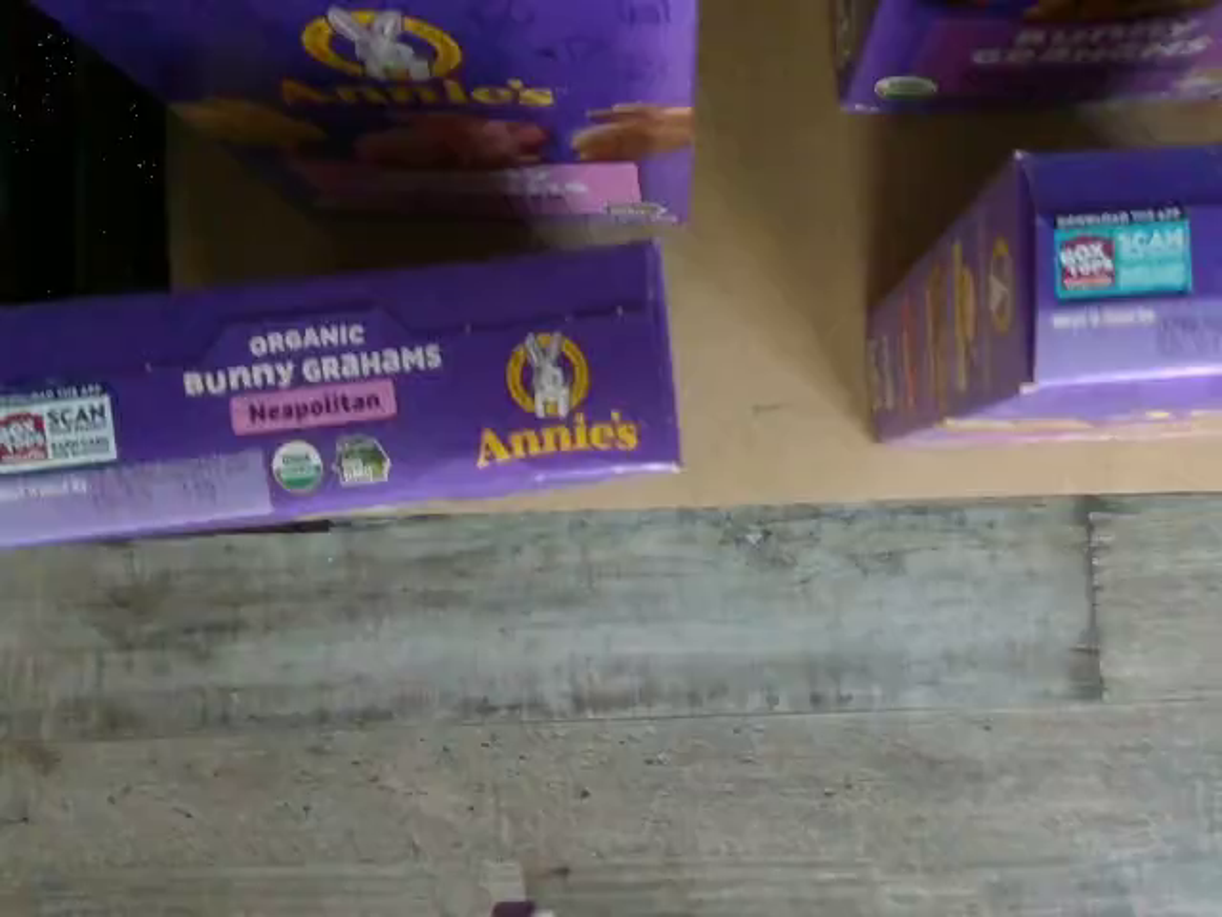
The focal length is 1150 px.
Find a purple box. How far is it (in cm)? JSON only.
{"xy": [256, 405], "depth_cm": 22.1}
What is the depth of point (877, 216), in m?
0.42
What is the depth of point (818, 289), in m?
0.42
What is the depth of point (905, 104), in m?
0.41
